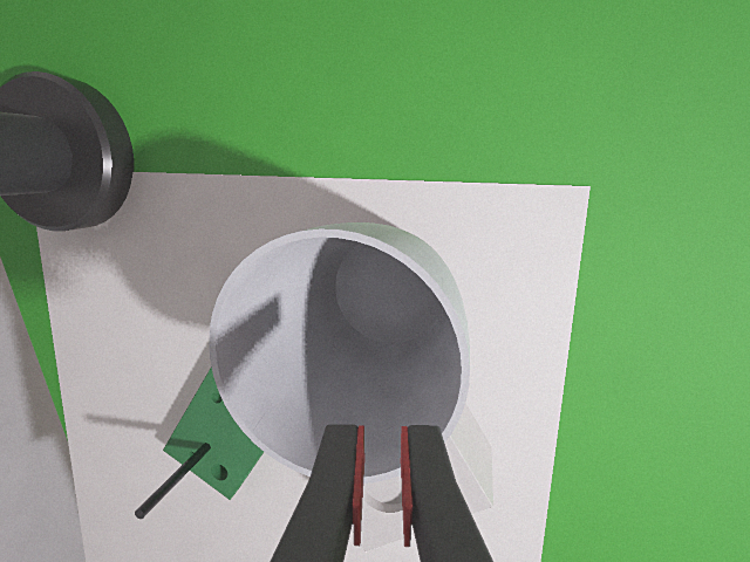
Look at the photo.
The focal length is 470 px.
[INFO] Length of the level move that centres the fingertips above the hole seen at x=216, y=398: 14 centimetres
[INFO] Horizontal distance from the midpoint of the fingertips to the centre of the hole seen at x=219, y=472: 17 centimetres
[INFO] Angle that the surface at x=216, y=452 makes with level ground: 2 deg
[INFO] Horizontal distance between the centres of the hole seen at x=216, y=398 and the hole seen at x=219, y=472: 5 centimetres
